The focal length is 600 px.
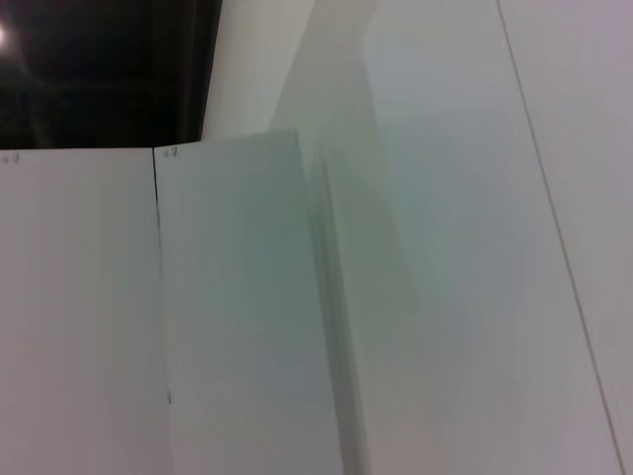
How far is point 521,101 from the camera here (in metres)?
0.662

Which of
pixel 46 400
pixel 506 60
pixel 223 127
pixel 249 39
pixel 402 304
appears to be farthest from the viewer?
pixel 223 127

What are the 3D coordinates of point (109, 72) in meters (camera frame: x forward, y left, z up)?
(4.053, 1.437, 1.124)

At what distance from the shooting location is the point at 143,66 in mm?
4061

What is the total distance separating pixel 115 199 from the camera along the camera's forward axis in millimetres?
1454

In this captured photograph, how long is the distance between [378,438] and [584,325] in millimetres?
697

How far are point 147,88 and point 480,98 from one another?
386.2cm

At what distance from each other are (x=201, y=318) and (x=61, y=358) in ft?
1.028

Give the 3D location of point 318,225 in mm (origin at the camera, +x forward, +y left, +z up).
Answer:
(1512, 11, 38)

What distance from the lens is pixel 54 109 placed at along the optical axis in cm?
423.8

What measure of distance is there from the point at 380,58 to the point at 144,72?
3436mm

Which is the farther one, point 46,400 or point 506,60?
point 46,400

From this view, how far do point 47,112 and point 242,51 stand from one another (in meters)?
2.482

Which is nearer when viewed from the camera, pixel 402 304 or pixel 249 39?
pixel 402 304

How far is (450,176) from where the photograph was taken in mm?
824

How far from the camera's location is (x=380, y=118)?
1.060m

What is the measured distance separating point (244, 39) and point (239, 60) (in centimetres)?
14.5

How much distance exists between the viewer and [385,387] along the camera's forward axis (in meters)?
1.128

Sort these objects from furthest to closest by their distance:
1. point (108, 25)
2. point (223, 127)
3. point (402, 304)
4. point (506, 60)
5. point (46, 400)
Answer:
point (108, 25) > point (223, 127) > point (46, 400) > point (402, 304) > point (506, 60)

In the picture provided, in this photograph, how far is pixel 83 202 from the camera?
4.733 ft

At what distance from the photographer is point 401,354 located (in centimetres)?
103.7

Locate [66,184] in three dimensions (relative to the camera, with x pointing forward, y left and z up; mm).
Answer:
(1450, 616, 134)

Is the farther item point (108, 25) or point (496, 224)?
point (108, 25)
